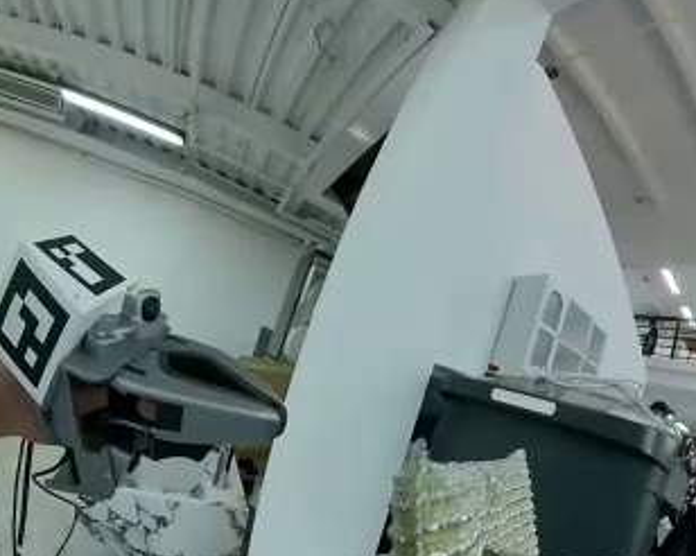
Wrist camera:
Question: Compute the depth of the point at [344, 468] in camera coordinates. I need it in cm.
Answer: 61.9 cm.

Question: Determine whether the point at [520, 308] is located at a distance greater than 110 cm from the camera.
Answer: Yes.

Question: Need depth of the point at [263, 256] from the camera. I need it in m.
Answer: It's roughly 3.961 m from the lens.

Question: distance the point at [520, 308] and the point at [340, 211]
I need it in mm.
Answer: About 1932 mm.

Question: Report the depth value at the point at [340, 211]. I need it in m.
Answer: It's about 3.257 m away.

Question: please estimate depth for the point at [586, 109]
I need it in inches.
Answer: 156.9 in.

